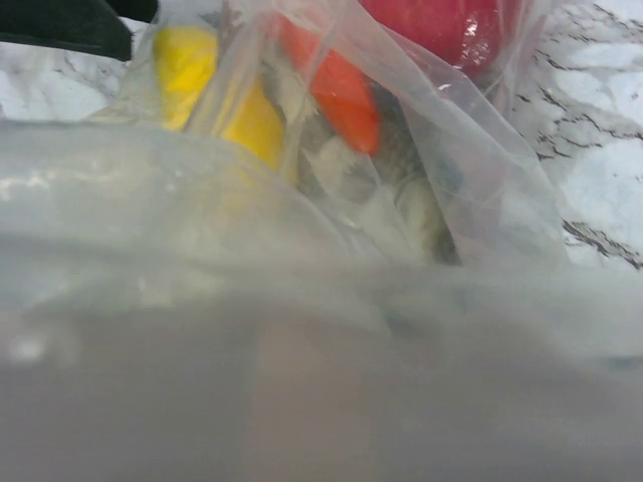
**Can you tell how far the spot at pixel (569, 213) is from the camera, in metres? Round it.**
about 0.18 m

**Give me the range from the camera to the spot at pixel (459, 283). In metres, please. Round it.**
about 0.28 m

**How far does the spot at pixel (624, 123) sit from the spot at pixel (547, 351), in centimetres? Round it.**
about 15 cm

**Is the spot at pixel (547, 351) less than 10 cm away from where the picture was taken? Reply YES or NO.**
NO

